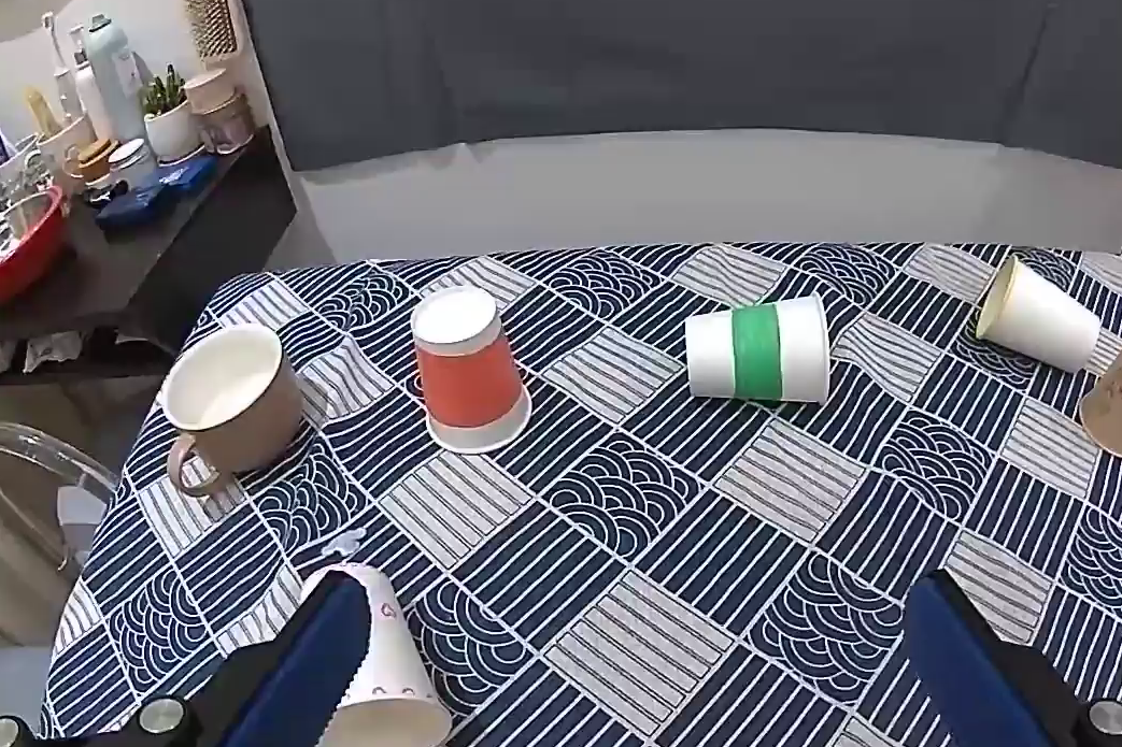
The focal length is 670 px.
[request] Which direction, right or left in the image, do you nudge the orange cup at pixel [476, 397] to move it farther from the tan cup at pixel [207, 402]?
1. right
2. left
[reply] 1.
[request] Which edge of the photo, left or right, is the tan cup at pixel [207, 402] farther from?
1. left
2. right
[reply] 2.
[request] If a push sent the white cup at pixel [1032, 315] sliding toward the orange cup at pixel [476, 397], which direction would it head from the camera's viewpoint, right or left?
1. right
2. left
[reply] 2.
